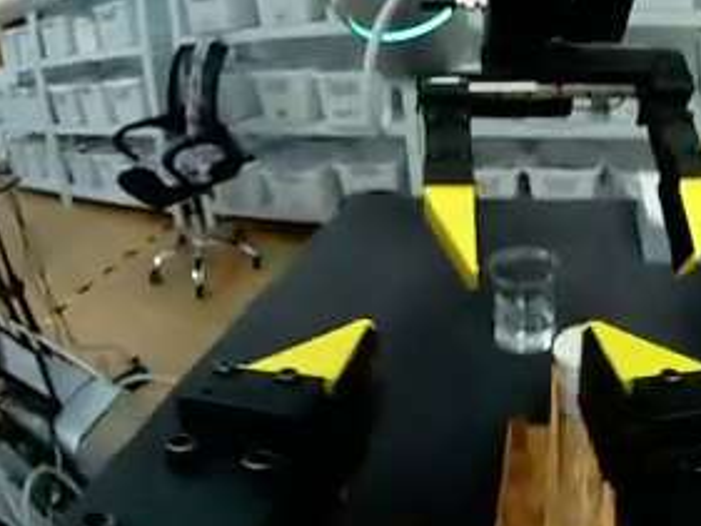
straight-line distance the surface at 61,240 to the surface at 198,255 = 1.22 meters.
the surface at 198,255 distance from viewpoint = 2.19 meters.
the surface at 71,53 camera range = 2.67 meters.
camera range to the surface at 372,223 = 0.77 meters.
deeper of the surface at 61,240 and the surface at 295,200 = The surface at 61,240.
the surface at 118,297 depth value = 2.18 meters.
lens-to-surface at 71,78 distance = 3.10 meters.
